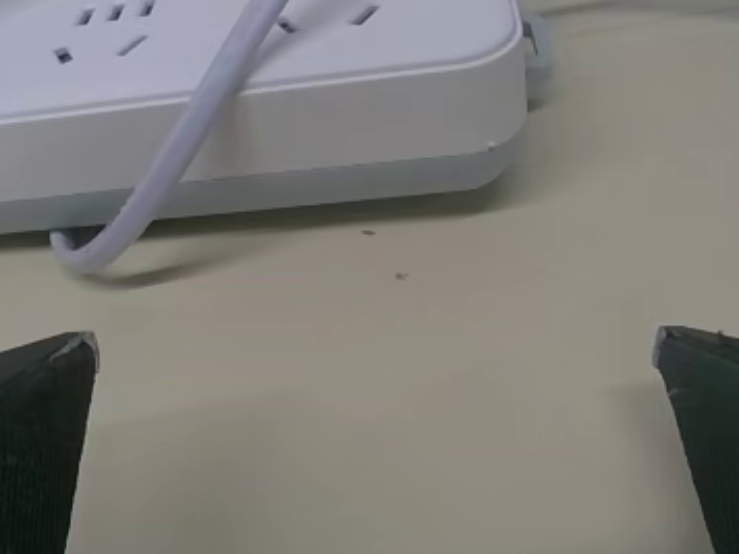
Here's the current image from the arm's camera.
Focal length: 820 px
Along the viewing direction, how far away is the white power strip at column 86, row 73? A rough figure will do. About 15 cm.
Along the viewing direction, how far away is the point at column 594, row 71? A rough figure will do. About 18 cm.
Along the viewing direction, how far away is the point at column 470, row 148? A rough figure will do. About 15 cm.
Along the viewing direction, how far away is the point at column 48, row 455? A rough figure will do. About 8 cm.
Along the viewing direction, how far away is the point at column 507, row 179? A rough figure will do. About 16 cm.
